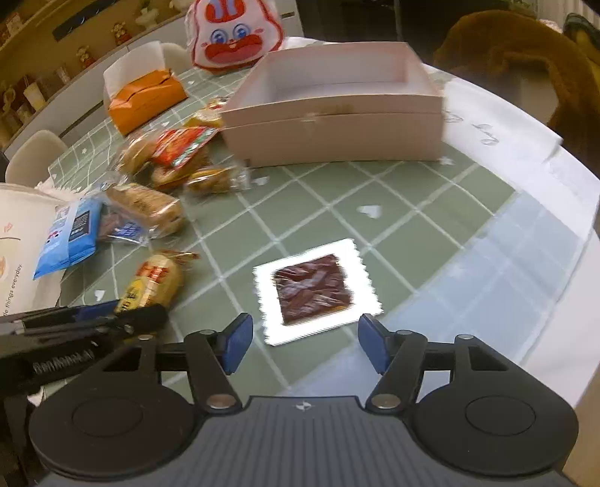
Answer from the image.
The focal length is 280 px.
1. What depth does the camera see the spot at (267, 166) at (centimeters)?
It's 27.1 cm away.
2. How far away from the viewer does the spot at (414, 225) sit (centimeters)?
It's about 19.9 cm away.
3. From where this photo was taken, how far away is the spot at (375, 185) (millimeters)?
I'd estimate 227 mm.
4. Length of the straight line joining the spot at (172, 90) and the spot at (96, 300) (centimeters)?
Somewhere around 42.6 cm.
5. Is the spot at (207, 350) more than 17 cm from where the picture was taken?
nope
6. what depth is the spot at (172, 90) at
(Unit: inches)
It's about 17.2 in away.
